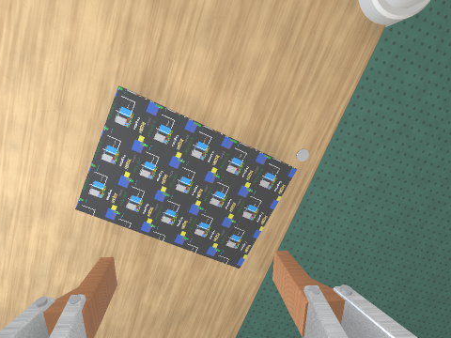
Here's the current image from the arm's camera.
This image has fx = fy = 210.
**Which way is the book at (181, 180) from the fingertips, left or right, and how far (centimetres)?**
1.5 to the left

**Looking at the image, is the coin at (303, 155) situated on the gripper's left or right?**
right

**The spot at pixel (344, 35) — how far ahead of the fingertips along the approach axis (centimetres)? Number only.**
19.6

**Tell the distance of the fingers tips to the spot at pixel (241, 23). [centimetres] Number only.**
28.8

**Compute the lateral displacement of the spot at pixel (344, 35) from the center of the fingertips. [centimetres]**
20.0 to the right

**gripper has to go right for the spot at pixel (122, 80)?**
no

